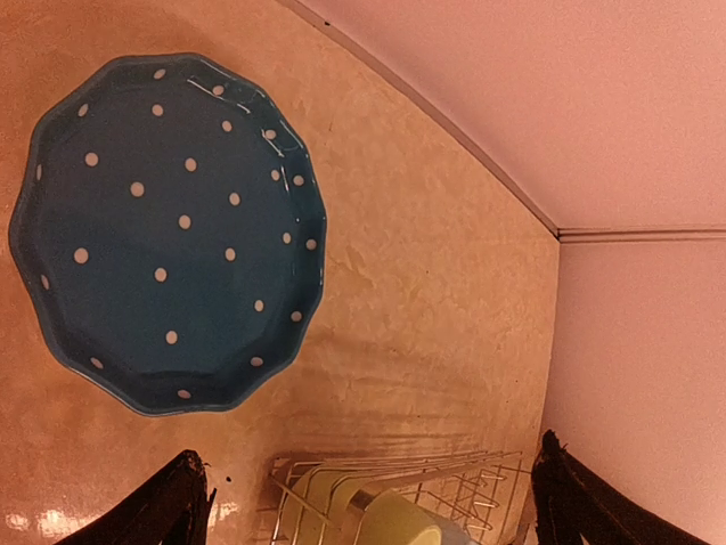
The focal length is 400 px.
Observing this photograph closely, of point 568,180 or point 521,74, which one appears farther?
point 568,180

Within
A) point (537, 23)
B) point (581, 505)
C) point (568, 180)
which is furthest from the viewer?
point (568, 180)

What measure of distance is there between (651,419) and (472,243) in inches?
24.58

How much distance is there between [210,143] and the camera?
0.215 meters

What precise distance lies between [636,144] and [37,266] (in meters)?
0.653

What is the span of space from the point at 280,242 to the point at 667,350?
0.870 metres

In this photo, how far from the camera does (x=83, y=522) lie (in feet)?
0.594

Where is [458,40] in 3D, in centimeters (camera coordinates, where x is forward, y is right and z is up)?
(36.4, 9.9, 24.1)

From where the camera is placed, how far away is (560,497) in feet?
0.249

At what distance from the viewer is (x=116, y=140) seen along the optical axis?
0.168 metres

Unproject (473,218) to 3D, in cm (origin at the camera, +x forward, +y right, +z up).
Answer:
(53.2, 15.0, 7.4)

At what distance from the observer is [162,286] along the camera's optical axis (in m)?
0.190

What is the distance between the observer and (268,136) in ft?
0.812

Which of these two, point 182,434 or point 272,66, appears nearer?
point 182,434

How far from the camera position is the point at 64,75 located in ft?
0.582

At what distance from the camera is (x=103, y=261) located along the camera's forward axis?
0.164 metres

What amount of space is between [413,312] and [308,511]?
9.46 inches
